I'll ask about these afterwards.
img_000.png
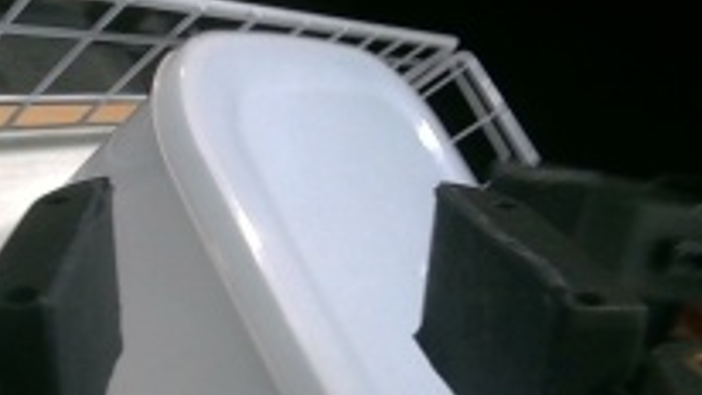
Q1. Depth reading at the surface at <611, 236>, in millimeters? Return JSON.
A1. {"result_mm": 241}

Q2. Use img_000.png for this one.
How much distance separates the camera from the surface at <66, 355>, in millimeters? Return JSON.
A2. {"result_mm": 78}

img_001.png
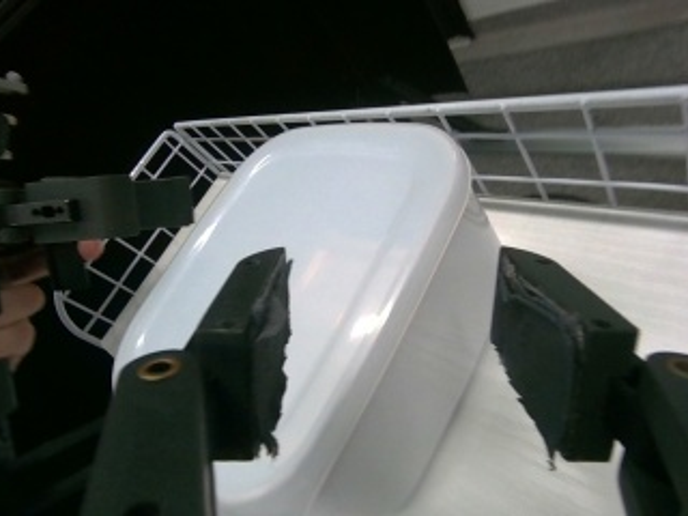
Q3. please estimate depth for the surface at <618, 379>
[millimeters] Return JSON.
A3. {"result_mm": 67}

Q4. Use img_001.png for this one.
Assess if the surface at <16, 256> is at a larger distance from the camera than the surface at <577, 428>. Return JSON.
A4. {"result": true}

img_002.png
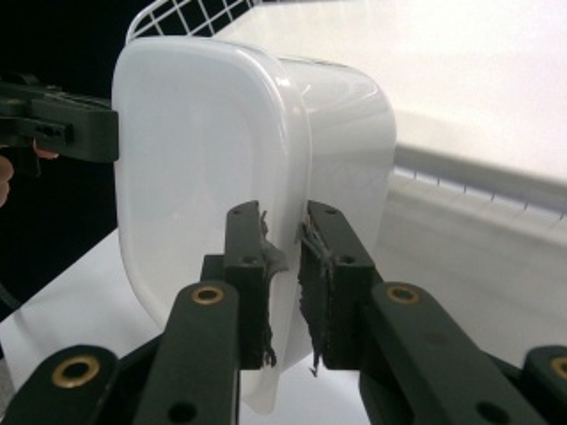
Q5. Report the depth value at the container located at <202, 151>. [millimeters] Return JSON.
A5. {"result_mm": 143}

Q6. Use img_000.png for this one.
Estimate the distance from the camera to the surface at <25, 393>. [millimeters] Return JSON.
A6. {"result_mm": 75}

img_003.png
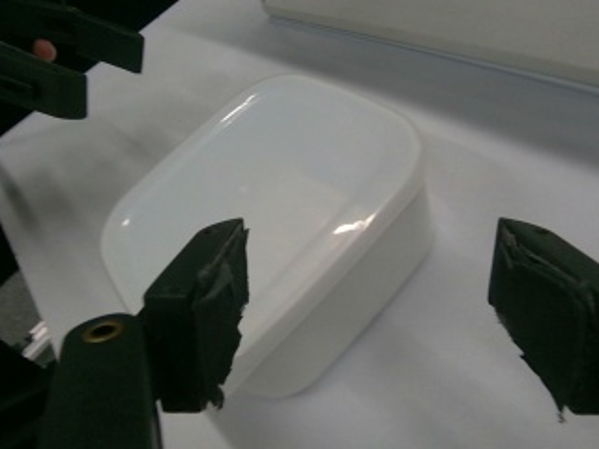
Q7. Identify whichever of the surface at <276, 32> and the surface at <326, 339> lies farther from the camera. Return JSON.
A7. {"result": "surface at <276, 32>"}

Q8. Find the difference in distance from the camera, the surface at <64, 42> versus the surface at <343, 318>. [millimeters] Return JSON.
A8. {"result_mm": 63}

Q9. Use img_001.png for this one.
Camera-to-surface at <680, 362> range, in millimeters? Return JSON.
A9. {"result_mm": 64}

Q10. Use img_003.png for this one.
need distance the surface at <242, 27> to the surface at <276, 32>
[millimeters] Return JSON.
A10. {"result_mm": 47}

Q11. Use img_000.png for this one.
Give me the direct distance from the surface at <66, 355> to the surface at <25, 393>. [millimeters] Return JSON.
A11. {"result_mm": 6}

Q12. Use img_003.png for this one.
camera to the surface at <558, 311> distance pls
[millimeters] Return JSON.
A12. {"result_mm": 69}

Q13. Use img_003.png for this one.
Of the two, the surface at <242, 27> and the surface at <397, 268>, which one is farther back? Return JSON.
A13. {"result": "surface at <242, 27>"}

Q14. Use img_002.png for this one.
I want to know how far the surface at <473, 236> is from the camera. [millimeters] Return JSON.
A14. {"result_mm": 349}

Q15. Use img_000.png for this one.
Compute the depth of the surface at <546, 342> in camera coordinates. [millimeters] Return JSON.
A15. {"result_mm": 84}

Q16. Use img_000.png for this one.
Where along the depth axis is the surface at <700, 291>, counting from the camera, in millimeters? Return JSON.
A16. {"result_mm": 249}

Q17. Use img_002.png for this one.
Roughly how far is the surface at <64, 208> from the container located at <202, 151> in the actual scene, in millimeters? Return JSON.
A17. {"result_mm": 1055}

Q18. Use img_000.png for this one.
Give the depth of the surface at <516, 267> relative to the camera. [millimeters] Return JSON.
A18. {"result_mm": 93}

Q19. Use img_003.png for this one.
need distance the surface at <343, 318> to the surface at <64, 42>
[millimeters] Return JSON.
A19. {"result_mm": 230}

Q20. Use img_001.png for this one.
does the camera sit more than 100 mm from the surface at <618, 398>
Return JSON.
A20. {"result": false}

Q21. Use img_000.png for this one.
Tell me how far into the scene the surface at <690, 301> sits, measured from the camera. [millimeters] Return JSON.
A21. {"result_mm": 256}

